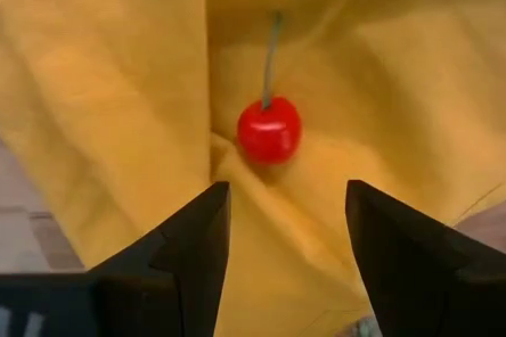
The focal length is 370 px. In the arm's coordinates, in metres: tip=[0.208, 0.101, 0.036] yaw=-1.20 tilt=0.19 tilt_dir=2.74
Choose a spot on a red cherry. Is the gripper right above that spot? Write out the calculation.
Red cherry: pixel (269, 126)
Going straight down, the gripper lands at: (297, 143)
Error right in the picture ≈ -0.010 m
Error up in the picture ≈ 0.006 m
Picture right, in the arm's axes = (cos(yaw), sin(yaw)) = (cos(-1.20), sin(-1.20)) = (0.362, -0.932)
Picture up, in the arm's axes = (-sin(yaw), cos(yaw)) = (0.932, 0.362)
Move = error right × picture right + error up × picture up = -0.010 × (0.362, -0.932) + 0.006 × (0.932, 0.362) = (0.002, 0.011) m
Target = tip + move = (0.208, 0.101) + (0.002, 0.011) = (0.210, 0.112) m
Length of the move = √(0.002² + 0.011²) = 0.011 m
Lined up (within 0.02 m)? 0.011 < 0.02, so yes
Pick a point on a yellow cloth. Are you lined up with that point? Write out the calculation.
Yellow cloth: pixel (99, 22)
Going straight down, the gripper lands at: (297, 143)
Error right in the picture ≈ -0.066 m
Error up in the picture ≈ 0.043 m
Picture right, in the arm's axes = (cos(yaw), sin(yaw)) = (cos(-1.20), sin(-1.20)) = (0.362, -0.932)
Picture up, in the arm's axes = (-sin(yaw), cos(yaw)) = (0.932, 0.362)
Move = error right × picture right + error up × picture up = -0.066 × (0.362, -0.932) + 0.043 × (0.932, 0.362) = (0.016, 0.077) m
Target = tip + move = (0.208, 0.101) + (0.016, 0.077) = (0.224, 0.178) m
Length of the move = √(0.016² + 0.077²) = 0.079 m
Lined up (within 0.02 m)? 0.079 ≥ 0.02, so no
